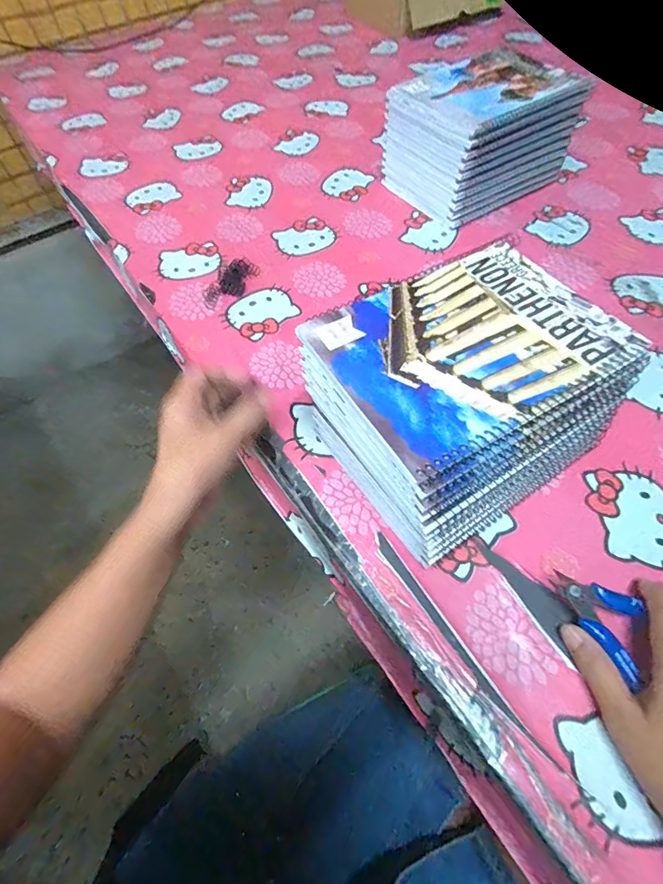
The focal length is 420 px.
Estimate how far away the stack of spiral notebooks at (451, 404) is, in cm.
34.1
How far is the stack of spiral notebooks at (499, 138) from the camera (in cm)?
56.8
